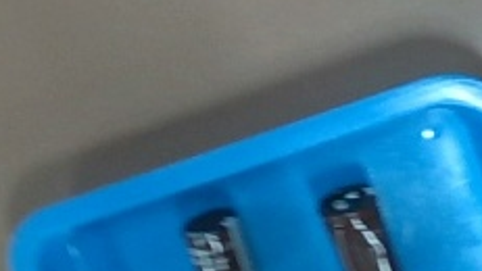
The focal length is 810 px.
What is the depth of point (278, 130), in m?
0.378
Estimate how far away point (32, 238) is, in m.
0.414
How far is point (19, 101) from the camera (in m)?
0.430
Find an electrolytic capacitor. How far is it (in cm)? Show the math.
Location: (213, 238)
Edge pixels: (195, 270), (248, 255)
Span in the image = √((248 - 195)² + (270 - 255)²) = 55 px
Real span ≈ 2.7 cm
Depth = focal length · real span / span in the image = 810 · 2.7 / 55 = 39.8 cm
